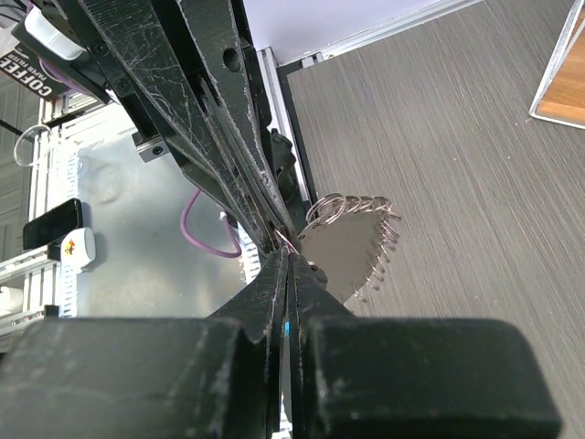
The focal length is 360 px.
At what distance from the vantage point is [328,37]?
27.61 inches

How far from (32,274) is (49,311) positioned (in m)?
0.114

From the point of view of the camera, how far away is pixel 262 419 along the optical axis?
0.214 feet

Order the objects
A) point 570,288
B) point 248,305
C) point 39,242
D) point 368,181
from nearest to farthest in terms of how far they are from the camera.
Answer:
point 248,305, point 570,288, point 368,181, point 39,242

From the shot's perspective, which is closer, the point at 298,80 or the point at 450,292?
the point at 450,292

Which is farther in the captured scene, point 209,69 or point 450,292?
point 450,292

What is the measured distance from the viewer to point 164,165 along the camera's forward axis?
68.9 cm

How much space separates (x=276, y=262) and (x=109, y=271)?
623 mm

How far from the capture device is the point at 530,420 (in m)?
0.029

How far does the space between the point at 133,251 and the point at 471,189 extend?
0.571 meters

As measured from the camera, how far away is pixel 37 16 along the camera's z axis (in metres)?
0.371

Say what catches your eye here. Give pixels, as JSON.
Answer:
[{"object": "keyring", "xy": [285, 240]}, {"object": "keys", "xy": [345, 249]}]

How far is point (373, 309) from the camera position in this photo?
502 millimetres

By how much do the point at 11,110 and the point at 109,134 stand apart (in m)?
2.043

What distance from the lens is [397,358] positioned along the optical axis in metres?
0.032

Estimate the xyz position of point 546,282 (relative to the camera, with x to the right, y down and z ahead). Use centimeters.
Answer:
(32.2, 8.0, 45.2)

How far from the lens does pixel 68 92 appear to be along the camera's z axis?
844 mm

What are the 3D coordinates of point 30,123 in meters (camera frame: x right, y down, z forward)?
(-1.566, -0.566, 2.106)
